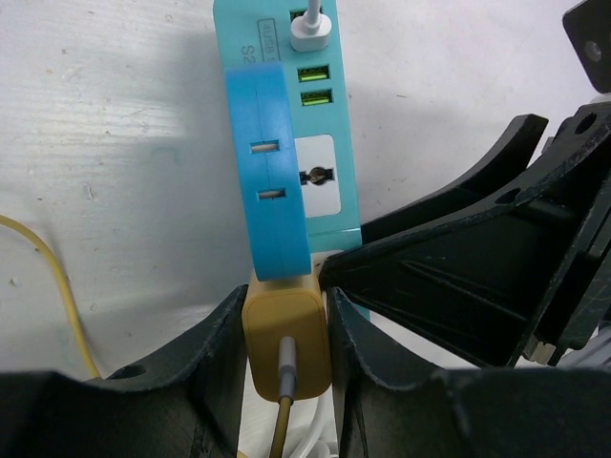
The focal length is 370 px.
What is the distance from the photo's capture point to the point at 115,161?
0.161m

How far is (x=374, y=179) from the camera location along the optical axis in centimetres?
24.7

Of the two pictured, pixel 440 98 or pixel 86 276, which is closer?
pixel 86 276

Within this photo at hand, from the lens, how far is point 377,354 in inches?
3.24

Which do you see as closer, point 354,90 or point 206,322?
point 206,322

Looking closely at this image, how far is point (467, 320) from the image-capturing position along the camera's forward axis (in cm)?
14.4

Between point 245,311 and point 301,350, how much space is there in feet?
0.074

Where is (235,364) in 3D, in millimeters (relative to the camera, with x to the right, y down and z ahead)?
(-23, 39, 110)

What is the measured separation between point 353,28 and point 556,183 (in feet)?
0.535

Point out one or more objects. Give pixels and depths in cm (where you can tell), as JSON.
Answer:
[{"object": "white connector", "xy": [310, 29], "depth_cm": 13.3}, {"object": "blue adapter", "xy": [268, 172], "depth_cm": 10.2}, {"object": "yellow cable", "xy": [284, 424]}, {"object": "yellow plug", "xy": [285, 331], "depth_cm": 11.9}]

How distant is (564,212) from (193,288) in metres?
0.159

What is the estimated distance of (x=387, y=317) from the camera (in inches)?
6.05

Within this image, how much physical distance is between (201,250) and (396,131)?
15.6 cm

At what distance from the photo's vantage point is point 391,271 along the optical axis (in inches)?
5.82

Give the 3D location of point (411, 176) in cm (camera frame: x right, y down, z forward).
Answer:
(7.2, -4.0, 26.8)

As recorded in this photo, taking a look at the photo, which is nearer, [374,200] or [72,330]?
[72,330]

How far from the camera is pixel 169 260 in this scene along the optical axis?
0.176m

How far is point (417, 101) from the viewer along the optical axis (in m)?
0.268
